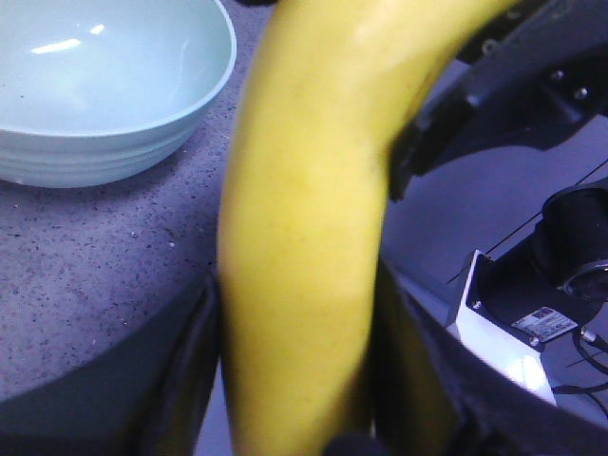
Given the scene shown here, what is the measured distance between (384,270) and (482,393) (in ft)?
0.152

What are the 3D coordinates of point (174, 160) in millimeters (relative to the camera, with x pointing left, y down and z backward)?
(96, -35, -345)

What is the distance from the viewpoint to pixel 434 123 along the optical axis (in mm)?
81

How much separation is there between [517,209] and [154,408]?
111.9 cm

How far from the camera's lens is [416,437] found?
0.086m

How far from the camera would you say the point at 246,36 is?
46.6 cm

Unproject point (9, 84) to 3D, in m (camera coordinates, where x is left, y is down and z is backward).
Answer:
(0.201, -0.083, -0.319)

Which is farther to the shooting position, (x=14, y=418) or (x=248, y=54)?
(x=248, y=54)

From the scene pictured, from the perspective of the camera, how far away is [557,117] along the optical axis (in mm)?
120

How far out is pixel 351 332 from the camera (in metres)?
0.103

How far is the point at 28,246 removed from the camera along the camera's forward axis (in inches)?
10.67

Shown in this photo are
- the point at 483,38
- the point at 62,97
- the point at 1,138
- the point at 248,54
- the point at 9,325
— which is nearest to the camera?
the point at 483,38

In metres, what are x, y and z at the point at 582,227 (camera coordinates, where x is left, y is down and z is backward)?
(-0.228, 0.017, -0.385)

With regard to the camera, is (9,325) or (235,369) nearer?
(235,369)

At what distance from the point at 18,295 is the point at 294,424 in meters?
0.215

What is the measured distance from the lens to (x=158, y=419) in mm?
73

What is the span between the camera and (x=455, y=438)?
2.67 inches

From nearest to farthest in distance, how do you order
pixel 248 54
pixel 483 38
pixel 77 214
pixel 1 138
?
1. pixel 483 38
2. pixel 1 138
3. pixel 77 214
4. pixel 248 54

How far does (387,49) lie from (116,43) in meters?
0.325

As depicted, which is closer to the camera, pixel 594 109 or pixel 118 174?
pixel 594 109

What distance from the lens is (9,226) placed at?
27.4 centimetres

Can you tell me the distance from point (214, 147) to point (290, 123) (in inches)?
11.17
